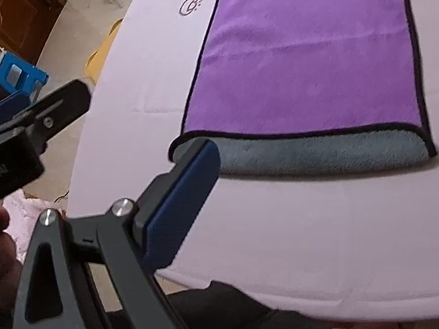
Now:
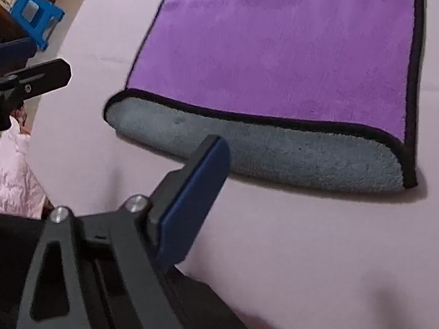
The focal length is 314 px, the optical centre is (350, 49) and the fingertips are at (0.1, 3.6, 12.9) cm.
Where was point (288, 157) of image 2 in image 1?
[346, 154]
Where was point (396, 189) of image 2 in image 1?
[425, 159]
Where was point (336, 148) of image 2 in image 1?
[378, 140]
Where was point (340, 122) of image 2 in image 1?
[377, 123]
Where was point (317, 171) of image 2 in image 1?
[369, 158]
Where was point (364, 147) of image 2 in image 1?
[398, 135]
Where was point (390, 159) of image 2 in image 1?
[417, 140]
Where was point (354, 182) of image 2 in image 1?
[396, 160]
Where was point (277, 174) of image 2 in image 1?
[341, 167]
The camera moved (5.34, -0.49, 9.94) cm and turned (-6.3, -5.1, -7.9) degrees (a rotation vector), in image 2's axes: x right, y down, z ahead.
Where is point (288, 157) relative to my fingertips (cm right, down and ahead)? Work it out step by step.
In image 1: (346, 154)
Lens distortion: small
Corrected for the turn = (346, 154) rotated by (6.3, 5.1, 7.9) degrees = (362, 117)
Parallax in x = 362 - 288 = 74 px
Pixels from centre = 362 - 350 = 12 px
Depth = (focal length · move right - pixels from centre · move ahead) / parallax = (314 · 5.34 - 12 · 9.94) / 74 = (1676.76 - 119.28) / 74 = 1557.48 / 74 = 21.0 cm
Right of the camera ≈ -4.5 cm
Down from the camera ≈ 7.7 cm
Offset = (right, down, depth) - fingertips = (-4.5, 7.7, 21.0) - (0.1, 3.6, 12.9) = (-4.6, 4.1, 8.1) cm
If I closed now, would that point be between the fingertips? no
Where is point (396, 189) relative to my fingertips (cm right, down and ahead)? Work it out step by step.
In image 1: (425, 159)
Lens distortion: significant, but it mostly cancels in the depth
Corrected for the turn = (425, 159) rotated by (6.3, 5.1, 7.9) degrees = (439, 135)
Parallax in y = 135 - 189 = -54 px
Pixels from centre = 135 - 49 = 86 px
Depth = (focal length · move down - pixels from centre · move ahead) / parallax = (314 · (-0.49) - 86 · 9.94) / (-54) = (-153.86 - 854.84) / (-54) = -1008.7 / (-54) = 18.7 cm
Right of the camera ≈ 3.0 cm
Down from the camera ≈ 9.0 cm
Offset = (right, down, depth) - fingertips = (3.0, 9.0, 18.7) - (0.1, 3.6, 12.9) = (2.9, 5.4, 5.8) cm
If I closed now, would that point be between the fingertips? no
